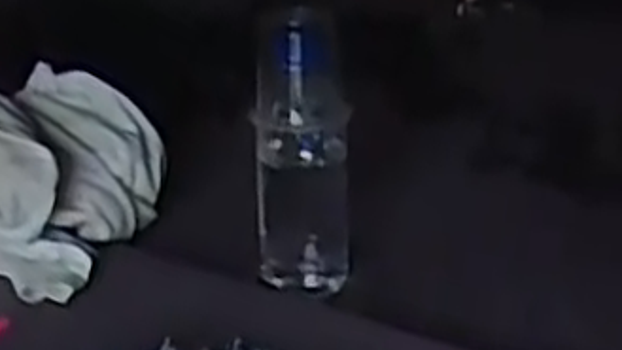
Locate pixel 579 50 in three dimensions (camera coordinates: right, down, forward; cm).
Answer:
(26.9, -12.5, 127.8)

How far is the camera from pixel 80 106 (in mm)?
908

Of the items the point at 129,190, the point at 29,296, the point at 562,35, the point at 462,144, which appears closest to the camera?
the point at 29,296

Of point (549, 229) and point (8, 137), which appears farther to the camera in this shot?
point (549, 229)

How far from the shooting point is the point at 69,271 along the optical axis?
806mm

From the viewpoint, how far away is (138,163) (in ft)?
2.92

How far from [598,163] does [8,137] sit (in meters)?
0.47

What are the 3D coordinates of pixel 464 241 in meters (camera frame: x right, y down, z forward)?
(0.109, 0.047, 0.902)

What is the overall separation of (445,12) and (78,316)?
72.6 centimetres

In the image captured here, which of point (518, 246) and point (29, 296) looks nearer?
point (29, 296)

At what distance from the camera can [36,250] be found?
0.83 m

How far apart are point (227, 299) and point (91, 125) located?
0.17m

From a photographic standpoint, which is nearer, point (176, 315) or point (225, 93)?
point (176, 315)

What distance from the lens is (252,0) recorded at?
4.884ft

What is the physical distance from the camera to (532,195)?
3.067 ft

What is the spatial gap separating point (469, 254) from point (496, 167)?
150mm

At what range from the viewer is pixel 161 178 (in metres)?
0.92

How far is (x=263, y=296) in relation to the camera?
0.82 metres

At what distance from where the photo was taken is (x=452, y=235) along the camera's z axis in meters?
0.91

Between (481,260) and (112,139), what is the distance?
0.884 feet

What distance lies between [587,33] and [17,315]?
72.7 centimetres

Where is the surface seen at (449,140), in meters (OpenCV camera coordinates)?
(0.118, -0.029, 1.084)

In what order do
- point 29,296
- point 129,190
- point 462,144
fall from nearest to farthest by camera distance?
point 29,296 → point 129,190 → point 462,144
